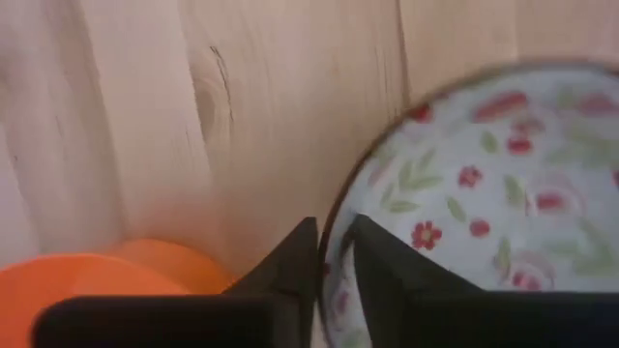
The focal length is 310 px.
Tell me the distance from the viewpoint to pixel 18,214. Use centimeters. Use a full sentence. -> Pixel 18,214 sits 15.4 centimeters from the camera.
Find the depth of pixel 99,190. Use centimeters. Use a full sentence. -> The distance from the camera to pixel 99,190 is 15.1 centimeters.
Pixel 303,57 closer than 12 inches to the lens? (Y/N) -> Y
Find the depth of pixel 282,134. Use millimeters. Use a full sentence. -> From the lens, pixel 282,134 is about 143 millimeters away.
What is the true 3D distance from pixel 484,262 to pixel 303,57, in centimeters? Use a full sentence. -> A straight line from pixel 484,262 to pixel 303,57 would be 11.3 centimeters long.
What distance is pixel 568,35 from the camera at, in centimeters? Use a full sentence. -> The estimated depth of pixel 568,35 from the camera is 13.3 centimeters.
